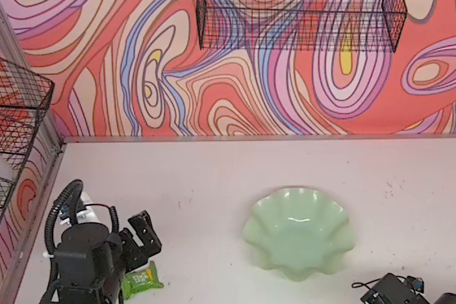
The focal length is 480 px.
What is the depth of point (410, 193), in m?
1.127
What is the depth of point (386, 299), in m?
0.687
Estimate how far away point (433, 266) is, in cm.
100.7
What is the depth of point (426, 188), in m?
1.143
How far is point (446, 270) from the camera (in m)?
0.999
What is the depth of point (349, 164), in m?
1.196
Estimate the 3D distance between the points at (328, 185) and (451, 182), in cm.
30.1
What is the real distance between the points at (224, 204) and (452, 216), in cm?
52.1
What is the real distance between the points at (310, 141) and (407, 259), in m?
0.419
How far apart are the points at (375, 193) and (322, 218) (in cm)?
16.9
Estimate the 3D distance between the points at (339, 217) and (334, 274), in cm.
16.2
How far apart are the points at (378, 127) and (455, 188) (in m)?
0.258
